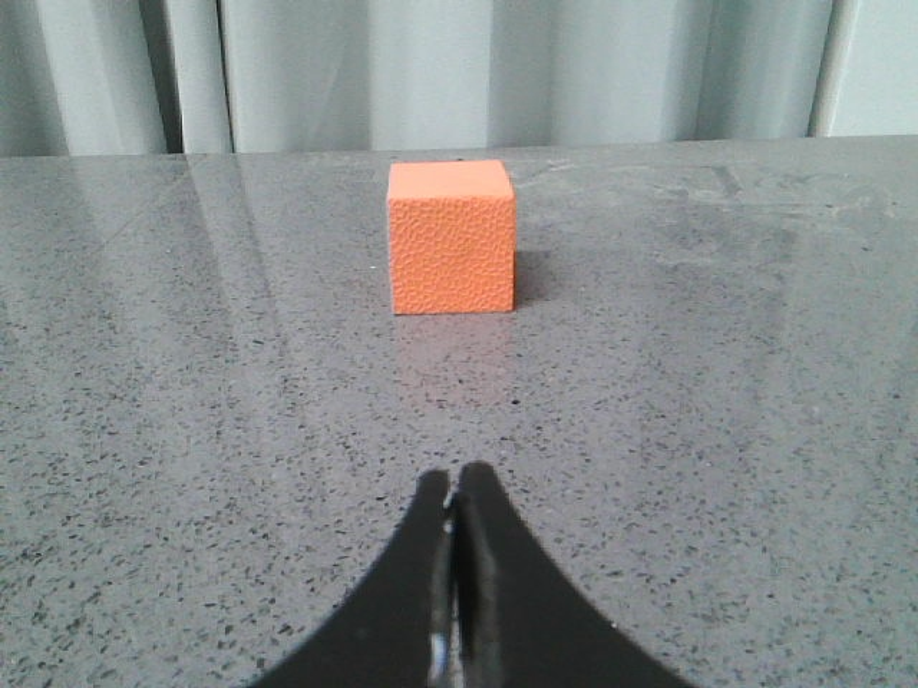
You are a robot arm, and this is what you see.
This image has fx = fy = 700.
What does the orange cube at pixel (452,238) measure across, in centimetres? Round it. Just about 6 centimetres.
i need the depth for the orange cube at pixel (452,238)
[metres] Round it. Estimated at 0.33 metres.
